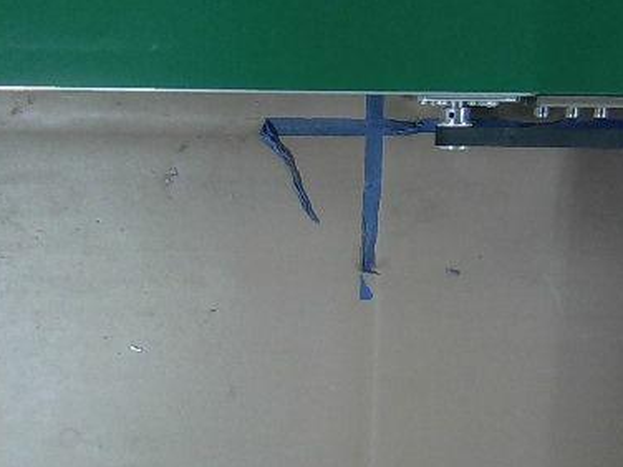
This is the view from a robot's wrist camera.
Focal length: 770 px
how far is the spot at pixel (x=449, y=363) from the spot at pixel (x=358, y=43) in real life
0.204 m

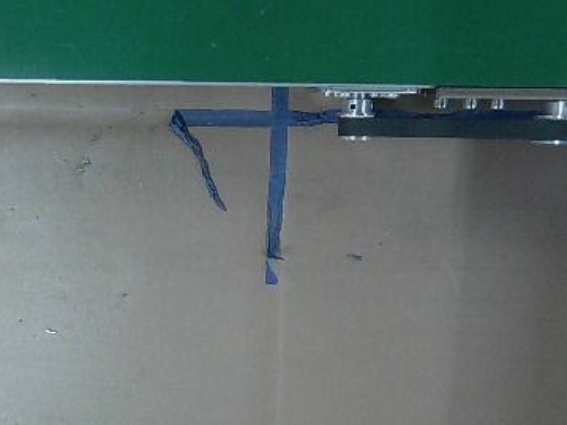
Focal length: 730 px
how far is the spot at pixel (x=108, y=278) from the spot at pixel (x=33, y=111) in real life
0.111 m

